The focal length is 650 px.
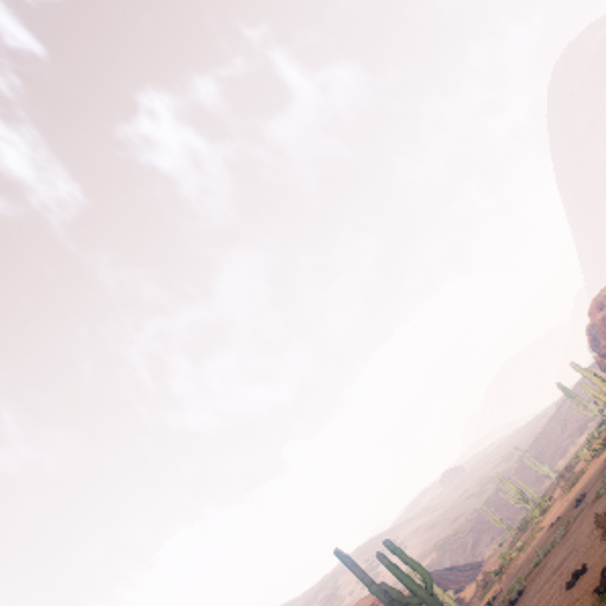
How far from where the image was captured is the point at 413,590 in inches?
570

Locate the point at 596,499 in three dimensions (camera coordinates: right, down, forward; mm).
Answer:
(6893, 4664, 14751)

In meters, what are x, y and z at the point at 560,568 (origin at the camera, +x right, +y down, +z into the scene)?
(4.80, 4.99, 11.58)

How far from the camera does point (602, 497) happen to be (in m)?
13.9

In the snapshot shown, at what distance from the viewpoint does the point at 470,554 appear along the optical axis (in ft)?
216

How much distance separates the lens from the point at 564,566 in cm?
1131

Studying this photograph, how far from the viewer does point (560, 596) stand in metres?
9.28

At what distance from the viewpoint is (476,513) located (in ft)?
237

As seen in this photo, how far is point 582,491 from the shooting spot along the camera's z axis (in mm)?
19295

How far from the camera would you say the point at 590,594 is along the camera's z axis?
293 inches

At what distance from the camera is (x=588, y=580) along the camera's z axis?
323 inches
